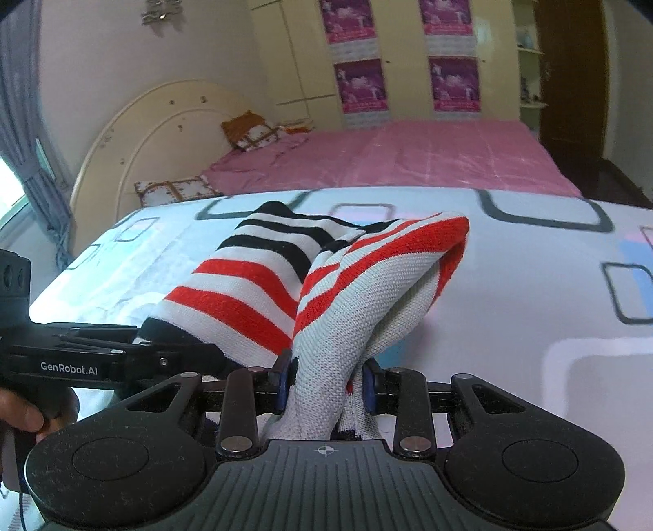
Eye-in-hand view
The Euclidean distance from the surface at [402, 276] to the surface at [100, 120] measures 1588 mm.
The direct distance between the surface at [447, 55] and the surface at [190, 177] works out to 2037 mm.
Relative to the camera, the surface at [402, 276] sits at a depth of 119 mm.
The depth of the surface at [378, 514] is 39 mm.
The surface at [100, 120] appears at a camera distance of 975 mm.
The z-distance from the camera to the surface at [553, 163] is 1027 mm.
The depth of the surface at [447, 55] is 1710 mm.
